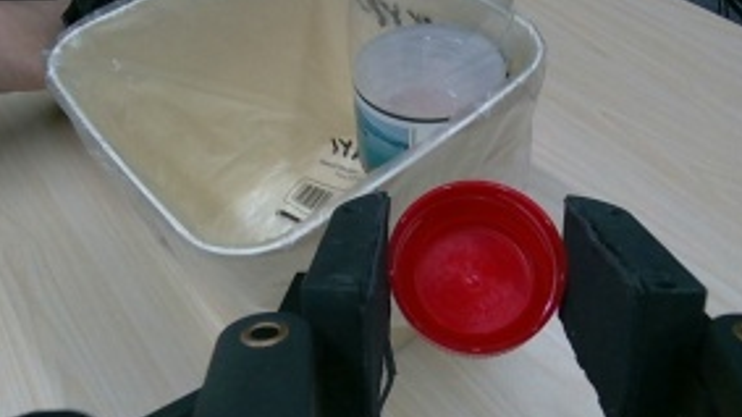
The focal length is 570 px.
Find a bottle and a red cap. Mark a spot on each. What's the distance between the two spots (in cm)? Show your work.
Bottle: pixel (428, 14), depth ~ 19.2 cm
Red cap: pixel (475, 247), depth ~ 9.7 cm
Difference in the image plane ~ 7.1 cm
Depth difference = 19.2 - 9.7 = 9.5 cm
Total distance = sqrt(difference in the image plane**2 + depth difference**2) = sqrt(7.1**2 + 9.5**2) = 11.9 cm
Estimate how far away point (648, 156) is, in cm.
37.9
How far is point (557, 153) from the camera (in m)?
0.38
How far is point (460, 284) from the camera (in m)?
0.10
